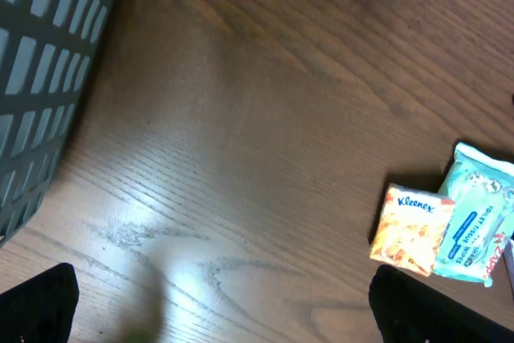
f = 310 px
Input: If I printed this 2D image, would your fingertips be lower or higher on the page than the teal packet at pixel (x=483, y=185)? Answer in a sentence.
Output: In the 2D image, the fingertips appear lower than the teal packet at pixel (x=483, y=185).
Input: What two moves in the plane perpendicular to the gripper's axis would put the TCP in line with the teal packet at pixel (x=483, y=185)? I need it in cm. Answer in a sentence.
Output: It's 23.7 cm to the right and 6.1 cm down.
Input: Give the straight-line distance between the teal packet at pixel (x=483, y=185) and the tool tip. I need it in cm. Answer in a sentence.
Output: It measures 30.0 cm.
